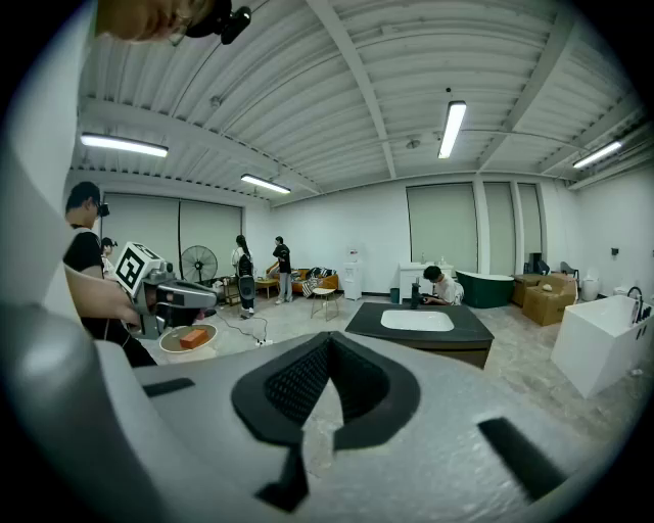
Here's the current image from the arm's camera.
Relative to the camera, the spot at column 433, row 250 sits at a depth of 3.11 m.
Relative to the camera, the spot at column 421, row 237 sits at a depth of 3.22 m.
Looking through the camera, the spot at column 213, row 197 is about 3.36 m away.
The estimated depth of the spot at column 203, row 244 from the camera is 3.37 m.
The estimated depth of the spot at column 430, row 218 from the camera is 3.10 m.
Seen from the camera, the spot at column 302, row 204 lies at a depth of 4.52 m.
The range from the camera to the spot at column 335, row 211 is 4.06 m.
The spot at column 203, row 244 and the spot at column 421, row 237 sit about 5.34 m from each other.
